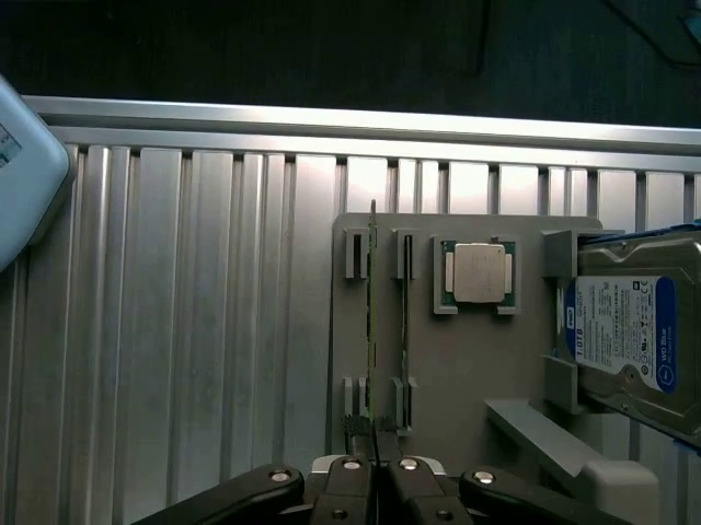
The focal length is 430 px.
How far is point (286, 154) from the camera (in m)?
0.335
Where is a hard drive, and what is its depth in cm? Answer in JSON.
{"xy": [631, 317], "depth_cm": 24.1}
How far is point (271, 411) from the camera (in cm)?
32.7
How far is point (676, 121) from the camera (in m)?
1.252
